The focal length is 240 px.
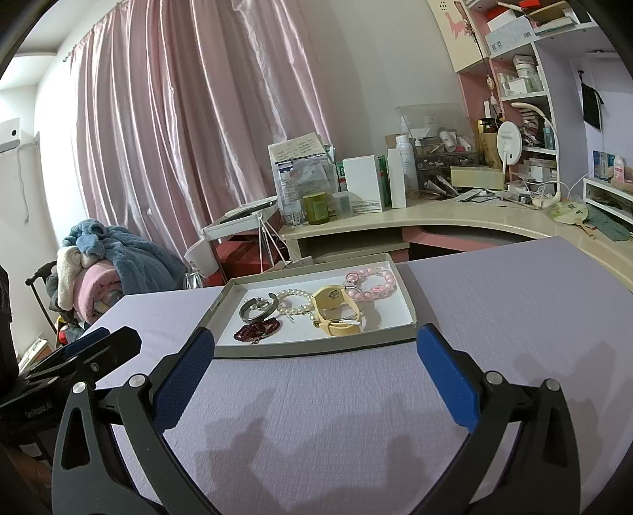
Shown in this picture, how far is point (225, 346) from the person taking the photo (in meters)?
0.27

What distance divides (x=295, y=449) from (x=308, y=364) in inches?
4.14

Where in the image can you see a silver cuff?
(257, 309)

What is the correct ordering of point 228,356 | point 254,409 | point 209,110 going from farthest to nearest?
point 209,110 > point 228,356 > point 254,409

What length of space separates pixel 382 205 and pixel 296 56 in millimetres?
756

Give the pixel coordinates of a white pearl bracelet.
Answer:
(295, 301)

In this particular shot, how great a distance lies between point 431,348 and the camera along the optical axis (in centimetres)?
8.8

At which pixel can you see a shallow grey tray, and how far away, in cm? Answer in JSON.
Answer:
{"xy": [313, 349], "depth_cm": 26.1}

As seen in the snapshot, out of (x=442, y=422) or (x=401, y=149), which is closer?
(x=442, y=422)

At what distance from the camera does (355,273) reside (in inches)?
15.63

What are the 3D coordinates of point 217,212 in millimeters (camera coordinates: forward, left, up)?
(1077, 468, 212)

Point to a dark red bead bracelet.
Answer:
(257, 330)

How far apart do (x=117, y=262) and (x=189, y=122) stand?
2.341 feet

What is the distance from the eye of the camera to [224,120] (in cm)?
88.9

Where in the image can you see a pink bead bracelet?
[372, 282]

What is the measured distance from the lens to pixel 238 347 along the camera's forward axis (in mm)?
271

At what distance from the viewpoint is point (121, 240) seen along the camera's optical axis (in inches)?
36.97

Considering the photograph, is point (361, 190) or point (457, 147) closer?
point (361, 190)

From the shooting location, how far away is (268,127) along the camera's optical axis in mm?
986

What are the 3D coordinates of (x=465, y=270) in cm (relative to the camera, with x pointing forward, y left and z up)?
(34.3, -24.2, -2.1)

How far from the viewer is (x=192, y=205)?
102.7 centimetres

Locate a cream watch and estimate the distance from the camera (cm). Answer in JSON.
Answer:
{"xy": [336, 311], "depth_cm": 33.7}

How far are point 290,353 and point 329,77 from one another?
109.8 centimetres
